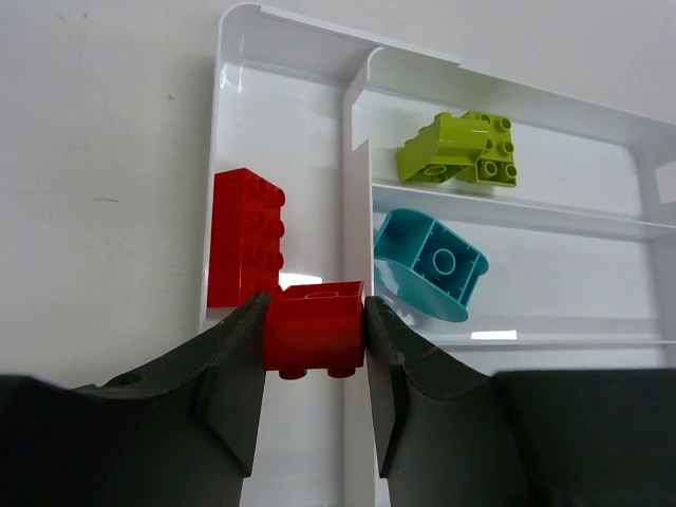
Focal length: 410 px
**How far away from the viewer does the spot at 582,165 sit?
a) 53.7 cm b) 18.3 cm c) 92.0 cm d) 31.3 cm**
d

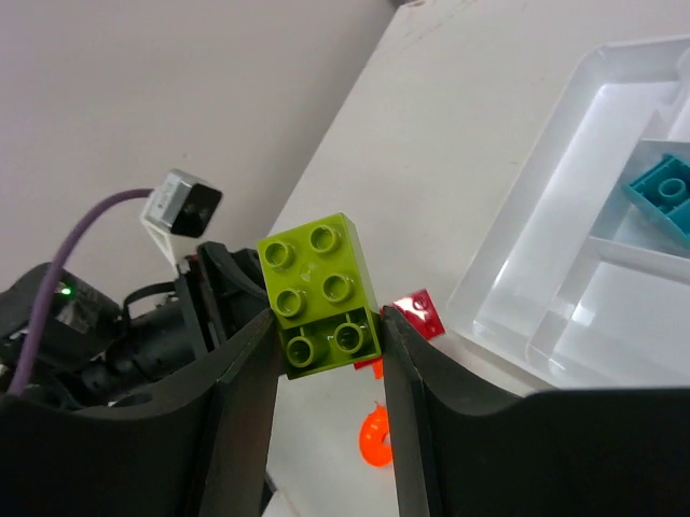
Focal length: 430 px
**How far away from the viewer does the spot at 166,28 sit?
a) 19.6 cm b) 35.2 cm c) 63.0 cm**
c

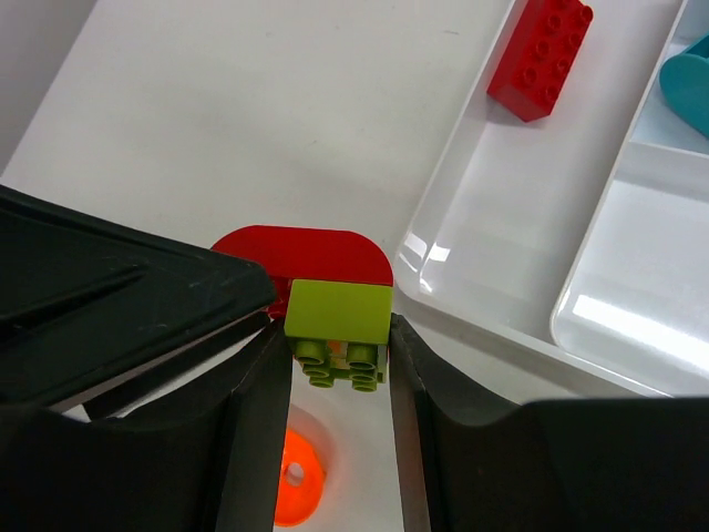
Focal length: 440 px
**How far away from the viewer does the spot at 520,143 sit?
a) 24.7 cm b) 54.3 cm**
a

